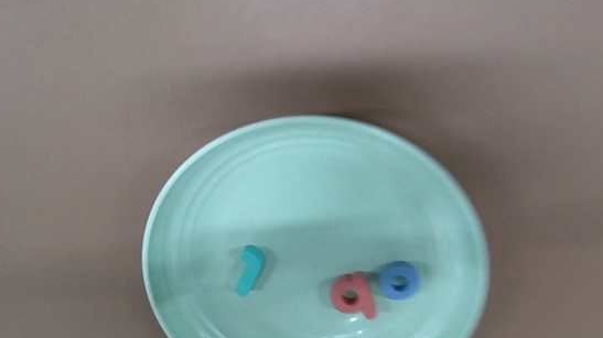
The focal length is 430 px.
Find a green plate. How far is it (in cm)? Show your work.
Location: (337, 197)
Edge pixels: (143, 264), (487, 264)
Span in the image = 487 - 143 = 344 px
True span ≈ 19.7 cm
Depth = focal length × true span / span in the image = 430 × 19.7 / 344 = 24.6 cm
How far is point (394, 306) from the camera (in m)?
0.275
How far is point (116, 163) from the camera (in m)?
0.255
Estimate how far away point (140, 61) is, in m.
0.233
